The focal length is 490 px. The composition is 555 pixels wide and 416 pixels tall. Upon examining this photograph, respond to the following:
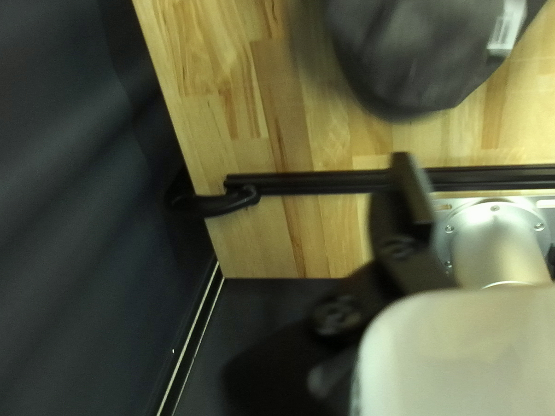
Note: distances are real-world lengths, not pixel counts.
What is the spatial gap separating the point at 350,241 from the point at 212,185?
7.34 inches

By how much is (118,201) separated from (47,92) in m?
0.178

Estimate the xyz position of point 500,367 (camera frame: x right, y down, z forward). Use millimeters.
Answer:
(30, 21, 65)

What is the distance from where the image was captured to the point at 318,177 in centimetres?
55.8

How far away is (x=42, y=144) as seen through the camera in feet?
1.604

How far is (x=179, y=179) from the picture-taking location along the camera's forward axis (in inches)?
24.94

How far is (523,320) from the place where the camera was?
0.071 meters

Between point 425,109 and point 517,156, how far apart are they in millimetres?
153

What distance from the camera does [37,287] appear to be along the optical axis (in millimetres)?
498

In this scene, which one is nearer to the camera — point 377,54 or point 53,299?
point 377,54

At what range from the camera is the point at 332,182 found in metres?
0.554

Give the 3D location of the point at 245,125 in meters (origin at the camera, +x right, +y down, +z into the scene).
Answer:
(-0.035, -0.092, 0.540)

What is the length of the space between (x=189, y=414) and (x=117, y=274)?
29.7cm

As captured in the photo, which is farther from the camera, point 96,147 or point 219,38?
point 96,147

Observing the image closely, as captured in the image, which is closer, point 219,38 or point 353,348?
point 353,348

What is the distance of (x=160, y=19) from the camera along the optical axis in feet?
1.594

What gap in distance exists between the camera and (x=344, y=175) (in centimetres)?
55.1
